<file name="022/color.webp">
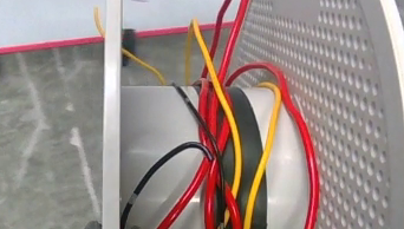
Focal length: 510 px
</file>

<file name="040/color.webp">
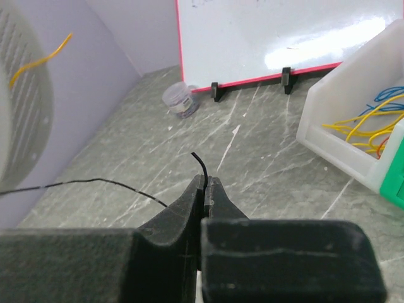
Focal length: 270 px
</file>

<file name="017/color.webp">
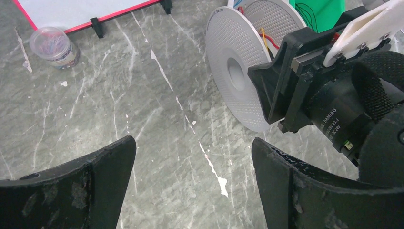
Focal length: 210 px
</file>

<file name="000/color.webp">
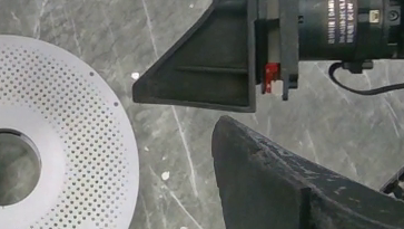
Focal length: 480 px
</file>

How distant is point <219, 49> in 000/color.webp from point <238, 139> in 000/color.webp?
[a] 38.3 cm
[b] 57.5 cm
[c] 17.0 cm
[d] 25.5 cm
c
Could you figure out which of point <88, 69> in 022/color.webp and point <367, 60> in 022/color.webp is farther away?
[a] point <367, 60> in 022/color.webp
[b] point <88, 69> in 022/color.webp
b
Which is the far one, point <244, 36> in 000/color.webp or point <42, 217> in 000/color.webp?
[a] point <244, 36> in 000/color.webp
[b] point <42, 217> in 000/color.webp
b
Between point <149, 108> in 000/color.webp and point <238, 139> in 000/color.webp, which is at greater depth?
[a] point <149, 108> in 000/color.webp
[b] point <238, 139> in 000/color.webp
a
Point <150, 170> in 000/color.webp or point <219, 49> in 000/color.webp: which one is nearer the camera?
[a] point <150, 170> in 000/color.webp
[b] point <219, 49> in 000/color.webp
b
